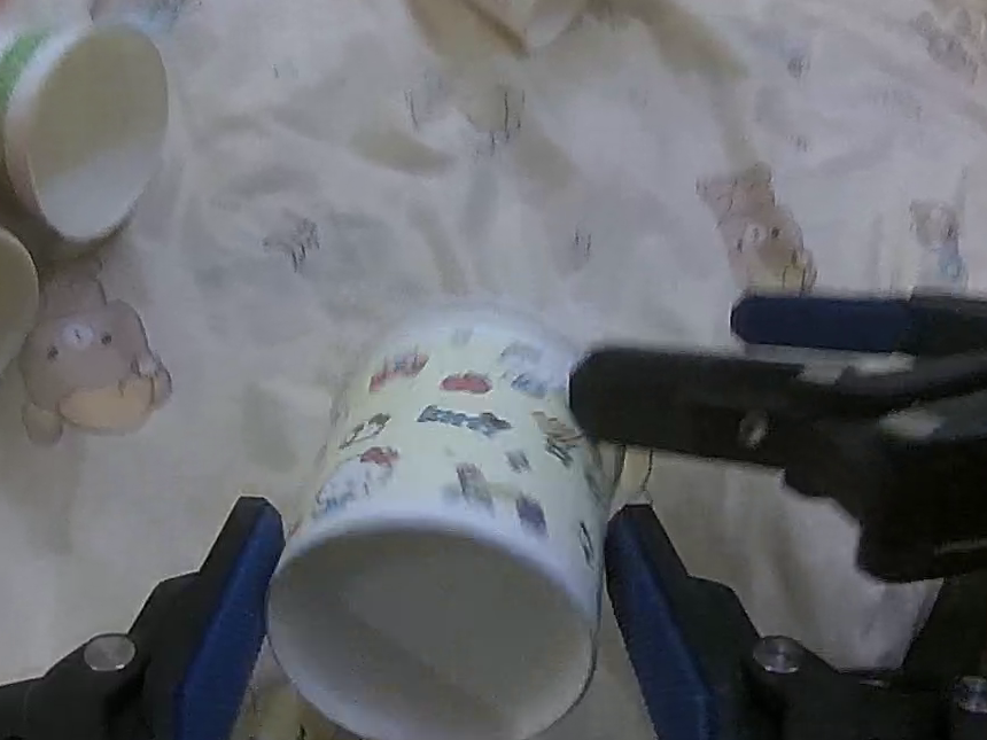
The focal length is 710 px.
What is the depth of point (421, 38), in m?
0.296
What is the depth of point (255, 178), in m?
0.253
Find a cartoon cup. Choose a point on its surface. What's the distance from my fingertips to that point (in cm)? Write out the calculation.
Where the fingertips would meet: at (439, 521), depth ≈ 13.1 cm
Cartoon cup: at (434, 602), depth ≈ 9.6 cm
Forward = object depth - fingertip depth = 9.6 - 13.1 = -3.5 cm
Right of the fingertips ≈ -0.1 cm
Down from the fingertips ≈ 0.3 cm
Straight-line distance = √(forward² + right² + down²) = √((-3.5)² + (-0.1)² + 0.3²) = 3.5 cm
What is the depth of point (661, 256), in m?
0.278
